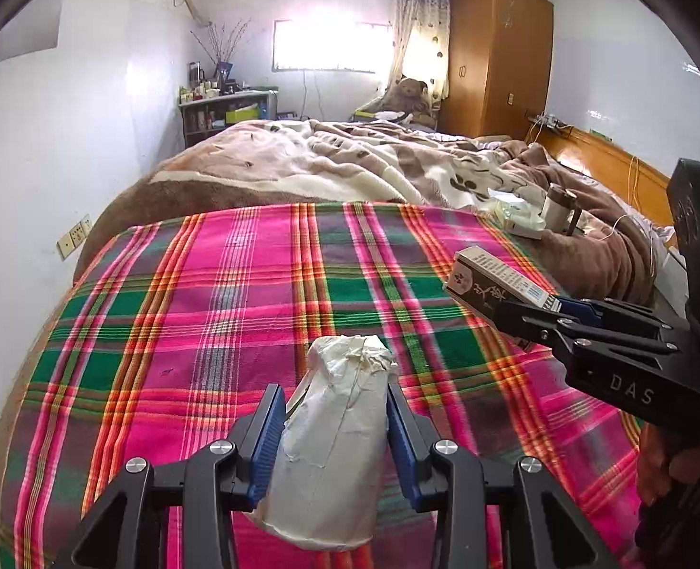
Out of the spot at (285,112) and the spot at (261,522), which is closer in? The nearer to the camera, of the spot at (285,112) and the spot at (261,522), is the spot at (261,522).
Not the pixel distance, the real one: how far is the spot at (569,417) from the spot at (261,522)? The 3D distance between the spot at (569,417) and the spot at (261,522) comes to 219mm.
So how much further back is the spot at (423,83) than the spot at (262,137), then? The offset in depth of the spot at (423,83) relative to the spot at (262,137) is 1070mm.
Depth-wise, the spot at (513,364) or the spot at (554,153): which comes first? Of the two, the spot at (513,364) and the spot at (554,153), the one nearest the camera is the spot at (513,364).
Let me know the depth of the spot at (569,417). The spot at (569,417) is at a depth of 160mm.
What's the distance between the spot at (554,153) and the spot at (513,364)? Going straight from the spot at (554,153) to the spot at (513,364) covers 1955mm.
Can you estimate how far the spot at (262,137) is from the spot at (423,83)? The spot at (423,83) and the spot at (262,137) sit about 1853mm from each other.
